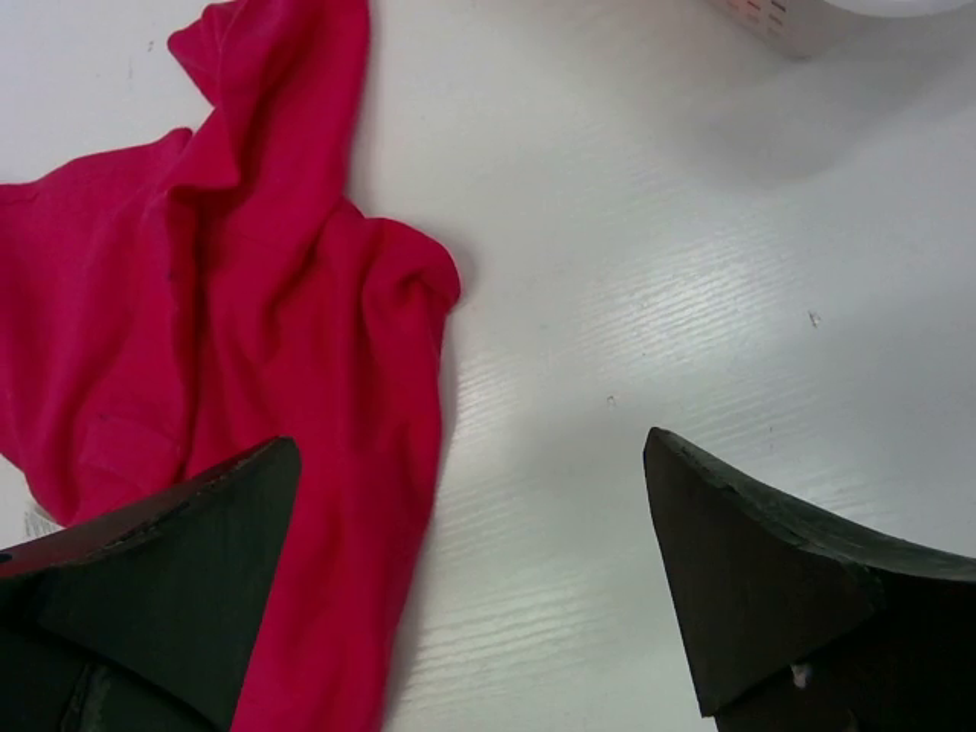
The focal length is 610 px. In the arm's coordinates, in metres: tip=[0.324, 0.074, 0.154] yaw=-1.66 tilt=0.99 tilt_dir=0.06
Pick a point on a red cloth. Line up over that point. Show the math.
Red cloth: pixel (202, 304)
Spot straight below the gripper: (545, 440)
Gap right in the image ≈ -0.164 m
Gap up in the image ≈ 0.069 m
Image right, in the arm's axes = (cos(yaw), sin(yaw)) = (cos(-1.66), sin(-1.66)) = (-0.089, -0.996)
Image up, in the arm's axes = (-sin(yaw), cos(yaw)) = (0.996, -0.089)
Move = gap right × image right + gap up × image up = -0.164 × (-0.089, -0.996) + 0.069 × (0.996, -0.089) = (0.083, 0.157) m
New position = tip + move = (0.324, 0.074) + (0.083, 0.157) = (0.407, 0.231) m
Length of the move = √(0.083² + 0.157²) = 0.178 m
Lined up before the move (within 0.02 m)? 0.178 ≥ 0.02, so no
